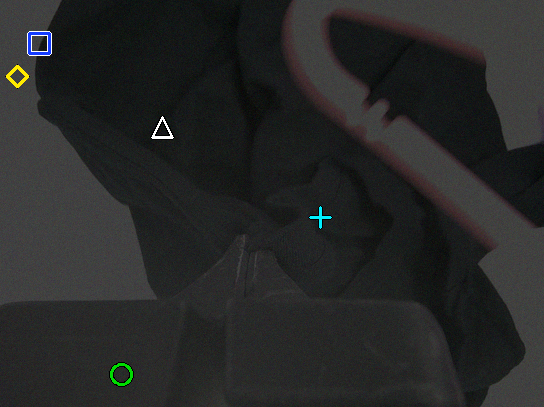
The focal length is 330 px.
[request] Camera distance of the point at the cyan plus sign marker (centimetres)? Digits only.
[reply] 21.5
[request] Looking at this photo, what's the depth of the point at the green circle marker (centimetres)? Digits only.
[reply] 3.0
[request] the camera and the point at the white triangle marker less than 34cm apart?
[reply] Yes
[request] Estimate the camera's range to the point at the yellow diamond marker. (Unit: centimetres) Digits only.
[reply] 20.3
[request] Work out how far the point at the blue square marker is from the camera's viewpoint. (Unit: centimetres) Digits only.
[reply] 20.6
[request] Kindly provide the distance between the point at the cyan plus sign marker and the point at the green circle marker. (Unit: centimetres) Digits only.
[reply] 19.1
